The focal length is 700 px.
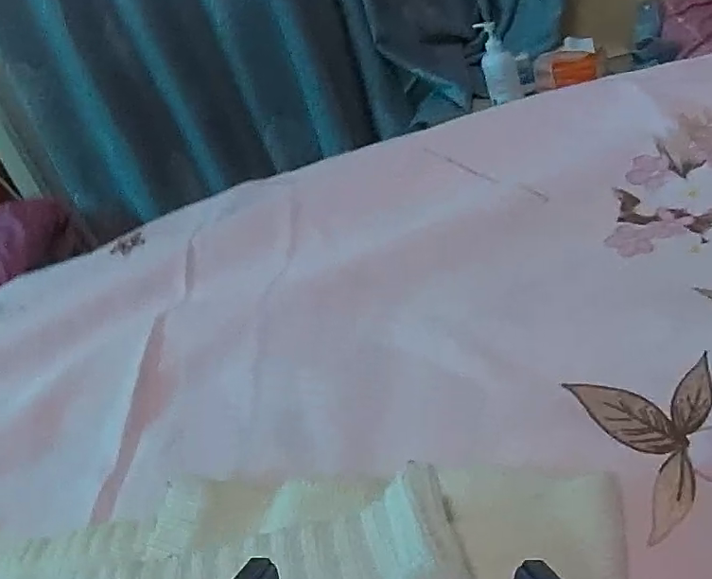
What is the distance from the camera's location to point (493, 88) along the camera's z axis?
4.215 ft

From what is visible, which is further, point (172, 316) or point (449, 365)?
point (172, 316)

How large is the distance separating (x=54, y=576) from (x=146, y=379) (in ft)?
0.330

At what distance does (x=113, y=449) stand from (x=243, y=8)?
125.4 centimetres

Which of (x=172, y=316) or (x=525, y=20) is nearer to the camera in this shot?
(x=172, y=316)

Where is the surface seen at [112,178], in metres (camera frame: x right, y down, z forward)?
(-0.558, -0.268, 1.547)

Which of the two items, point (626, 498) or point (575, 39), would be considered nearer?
point (626, 498)

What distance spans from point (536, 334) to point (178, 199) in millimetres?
1403

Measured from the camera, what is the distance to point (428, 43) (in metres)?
1.373

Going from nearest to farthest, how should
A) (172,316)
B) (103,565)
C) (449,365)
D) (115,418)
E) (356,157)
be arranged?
(103,565), (449,365), (115,418), (172,316), (356,157)

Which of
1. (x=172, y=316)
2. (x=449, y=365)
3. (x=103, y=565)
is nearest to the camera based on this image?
(x=103, y=565)

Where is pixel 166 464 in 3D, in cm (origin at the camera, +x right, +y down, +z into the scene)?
(-7.3, 6.5, 25.8)

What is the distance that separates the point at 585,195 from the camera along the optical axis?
30.1cm

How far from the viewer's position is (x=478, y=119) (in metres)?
0.375

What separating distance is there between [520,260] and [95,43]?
134.2 cm

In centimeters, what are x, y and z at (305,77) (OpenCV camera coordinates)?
(-10.4, -43.6, 139.6)

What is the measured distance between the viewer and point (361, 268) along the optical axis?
0.311 metres

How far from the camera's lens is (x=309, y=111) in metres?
1.451

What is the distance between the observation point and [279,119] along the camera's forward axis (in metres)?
1.483

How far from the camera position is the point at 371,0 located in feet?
4.272

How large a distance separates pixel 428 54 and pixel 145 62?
0.586m

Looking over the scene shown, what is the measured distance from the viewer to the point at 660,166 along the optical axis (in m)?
0.299

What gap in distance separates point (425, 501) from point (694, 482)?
79 mm
